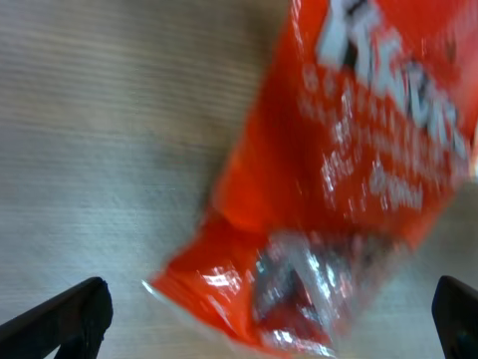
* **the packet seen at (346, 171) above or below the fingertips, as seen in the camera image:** above
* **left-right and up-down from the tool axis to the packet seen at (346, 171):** 0.9 in to the right, 1.3 in up
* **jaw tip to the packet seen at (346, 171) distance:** 1.7 in
